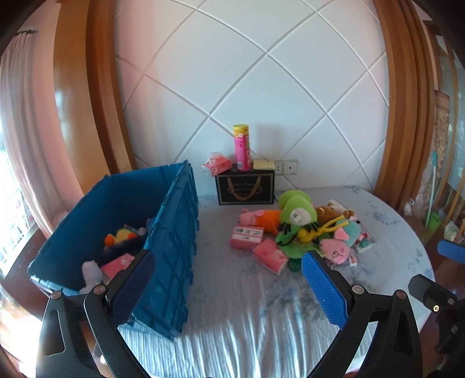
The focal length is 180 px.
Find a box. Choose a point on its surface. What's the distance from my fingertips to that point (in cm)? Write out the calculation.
Where the fingertips would meet: pixel (228, 245), depth ≈ 13.1 cm
Box: pixel (252, 187), depth ≈ 84.1 cm
Ahead = object depth - fingertip depth = 84.1 - 13.1 = 71.0 cm
Right of the fingertips ≈ 11.1 cm
Down from the fingertips ≈ -9.0 cm
Total distance = √(ahead² + right² + down²) = √(71.0² + 11.1² + (-9.0)²) = 72.4 cm
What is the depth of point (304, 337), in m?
0.349
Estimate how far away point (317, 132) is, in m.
0.812
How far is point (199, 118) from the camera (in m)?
0.800
